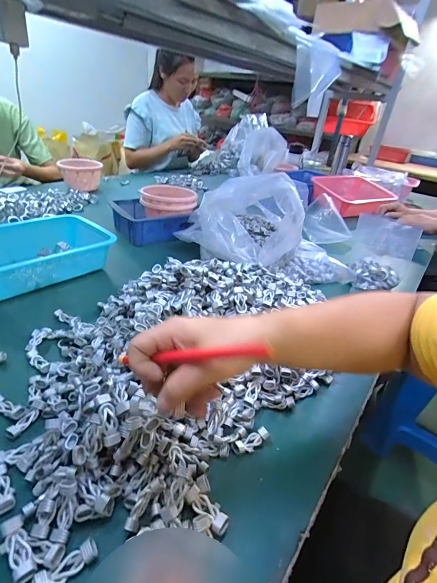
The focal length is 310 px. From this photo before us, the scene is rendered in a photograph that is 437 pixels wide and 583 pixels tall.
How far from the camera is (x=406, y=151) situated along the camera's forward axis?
6.543 feet

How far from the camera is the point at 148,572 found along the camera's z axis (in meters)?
0.244

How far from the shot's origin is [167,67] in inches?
51.18

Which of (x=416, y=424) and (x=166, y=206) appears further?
(x=416, y=424)

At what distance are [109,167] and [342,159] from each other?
1.849 meters

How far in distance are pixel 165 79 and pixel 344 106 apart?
1.023 metres

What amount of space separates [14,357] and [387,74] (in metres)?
1.283

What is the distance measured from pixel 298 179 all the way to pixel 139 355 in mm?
1101

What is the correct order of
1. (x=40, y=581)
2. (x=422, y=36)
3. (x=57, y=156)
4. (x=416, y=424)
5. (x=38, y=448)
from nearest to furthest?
(x=40, y=581), (x=38, y=448), (x=416, y=424), (x=422, y=36), (x=57, y=156)

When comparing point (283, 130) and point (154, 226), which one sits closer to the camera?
point (154, 226)

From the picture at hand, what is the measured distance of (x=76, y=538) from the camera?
26.0cm

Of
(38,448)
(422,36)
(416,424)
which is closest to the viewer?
(38,448)

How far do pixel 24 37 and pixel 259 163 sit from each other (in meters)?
1.118

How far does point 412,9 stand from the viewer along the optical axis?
0.905 meters

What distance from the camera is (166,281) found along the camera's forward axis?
432mm

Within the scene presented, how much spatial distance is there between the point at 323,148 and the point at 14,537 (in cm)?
242.3

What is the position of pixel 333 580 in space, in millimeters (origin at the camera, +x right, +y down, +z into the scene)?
(154, 387, 417)

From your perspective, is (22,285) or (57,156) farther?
(57,156)

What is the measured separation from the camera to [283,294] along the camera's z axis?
1.573ft

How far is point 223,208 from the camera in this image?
64.5 cm

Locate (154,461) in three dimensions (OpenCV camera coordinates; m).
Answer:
(-0.062, 0.167, 0.305)

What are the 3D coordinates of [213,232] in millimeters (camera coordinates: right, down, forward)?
(-9, -114, 605)

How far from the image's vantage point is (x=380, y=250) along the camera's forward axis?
0.875m
